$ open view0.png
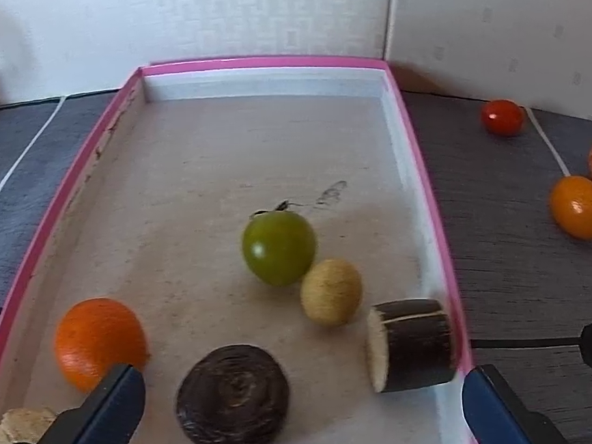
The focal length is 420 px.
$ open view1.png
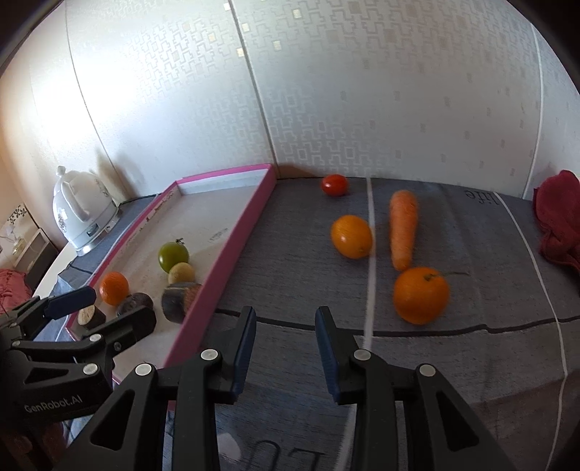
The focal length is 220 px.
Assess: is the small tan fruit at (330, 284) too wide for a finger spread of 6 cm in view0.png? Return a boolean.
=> false
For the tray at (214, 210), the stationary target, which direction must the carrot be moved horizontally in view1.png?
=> left
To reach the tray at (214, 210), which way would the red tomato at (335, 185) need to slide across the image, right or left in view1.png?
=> left
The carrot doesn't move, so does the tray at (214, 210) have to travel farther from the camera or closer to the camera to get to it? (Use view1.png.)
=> closer
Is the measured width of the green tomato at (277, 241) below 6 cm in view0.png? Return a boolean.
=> true
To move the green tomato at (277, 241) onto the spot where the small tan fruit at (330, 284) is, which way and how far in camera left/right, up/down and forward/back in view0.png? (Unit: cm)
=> 2.2 to the right; 1.7 down; 0.8 back
